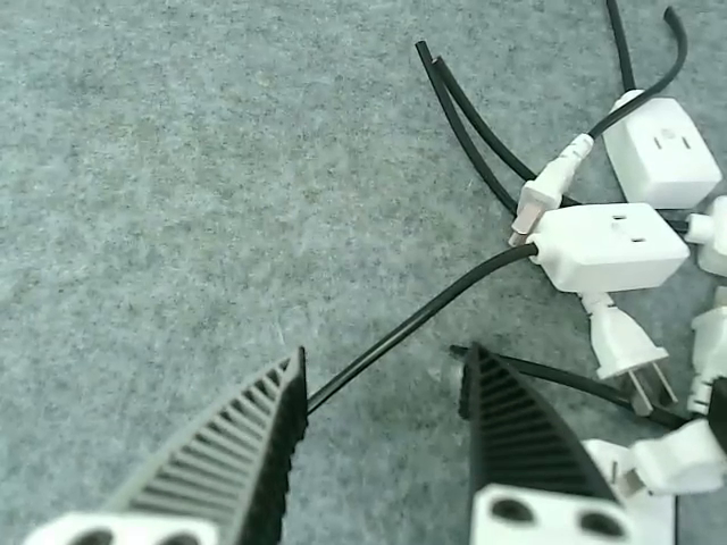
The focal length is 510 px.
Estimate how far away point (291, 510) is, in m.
0.17
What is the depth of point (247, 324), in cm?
19.2
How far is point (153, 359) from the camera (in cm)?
18.6
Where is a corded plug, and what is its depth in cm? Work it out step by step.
Position in the image: (662, 161)
Edges: (633, 112), (687, 208)
Span in pixels = √((687 - 633)² + (208 - 112)²) = 110 px
Physical span ≈ 4.5 cm
Distance = focal length · physical span / span in pixels = 510 · 4.5 / 110 = 20.9 cm
